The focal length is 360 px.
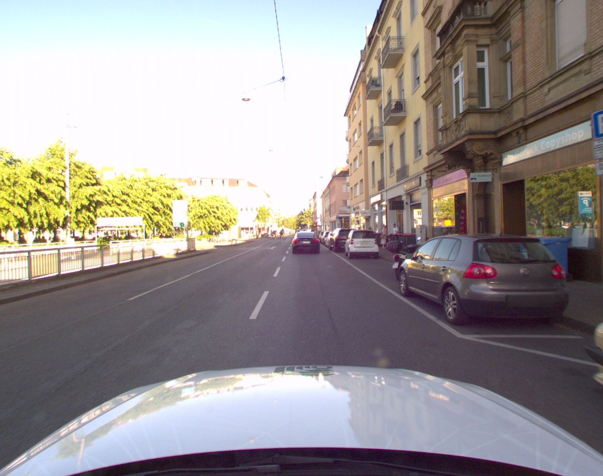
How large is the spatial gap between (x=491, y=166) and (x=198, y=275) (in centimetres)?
1113

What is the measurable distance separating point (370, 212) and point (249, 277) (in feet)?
80.9

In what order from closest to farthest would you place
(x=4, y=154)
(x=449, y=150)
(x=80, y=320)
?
(x=80, y=320) < (x=449, y=150) < (x=4, y=154)

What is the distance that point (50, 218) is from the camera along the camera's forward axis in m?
25.8

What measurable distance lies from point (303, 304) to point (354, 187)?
38.3 m

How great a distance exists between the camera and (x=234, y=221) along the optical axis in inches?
2249

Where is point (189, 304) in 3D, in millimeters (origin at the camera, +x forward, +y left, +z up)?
(7555, 2349, -1375)

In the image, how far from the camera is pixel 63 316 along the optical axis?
6.87 metres

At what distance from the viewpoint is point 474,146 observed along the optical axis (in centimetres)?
1205

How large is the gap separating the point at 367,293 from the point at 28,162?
29958mm

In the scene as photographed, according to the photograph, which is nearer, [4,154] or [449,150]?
[449,150]

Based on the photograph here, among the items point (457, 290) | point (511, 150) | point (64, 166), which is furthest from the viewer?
point (64, 166)

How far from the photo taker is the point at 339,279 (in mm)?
11027

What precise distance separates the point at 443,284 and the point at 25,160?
3204cm

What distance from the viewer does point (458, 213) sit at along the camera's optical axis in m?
18.8

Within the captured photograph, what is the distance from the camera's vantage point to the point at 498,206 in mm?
12238

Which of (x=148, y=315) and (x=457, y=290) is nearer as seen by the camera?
(x=457, y=290)

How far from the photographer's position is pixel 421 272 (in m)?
7.24

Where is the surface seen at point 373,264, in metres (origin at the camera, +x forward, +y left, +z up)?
(15.72, -3.14, -1.14)

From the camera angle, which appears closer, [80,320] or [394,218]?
[80,320]

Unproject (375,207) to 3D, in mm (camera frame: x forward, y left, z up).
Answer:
(34364, -7147, 2897)

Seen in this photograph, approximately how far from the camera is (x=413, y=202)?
873 inches

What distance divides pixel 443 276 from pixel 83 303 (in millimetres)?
7819
